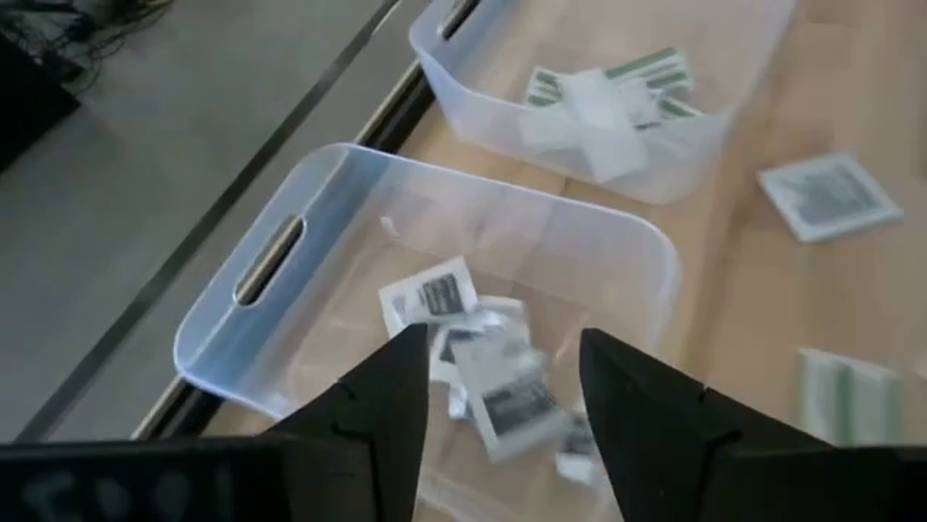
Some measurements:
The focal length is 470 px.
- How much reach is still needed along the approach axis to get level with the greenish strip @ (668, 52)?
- 10.2 inches
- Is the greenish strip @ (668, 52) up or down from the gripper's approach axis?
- up
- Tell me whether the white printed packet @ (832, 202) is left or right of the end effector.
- right
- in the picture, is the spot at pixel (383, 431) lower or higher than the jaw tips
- lower
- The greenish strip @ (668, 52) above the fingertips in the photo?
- yes
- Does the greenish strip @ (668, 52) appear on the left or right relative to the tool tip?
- right
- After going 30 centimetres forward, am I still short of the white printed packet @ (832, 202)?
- no
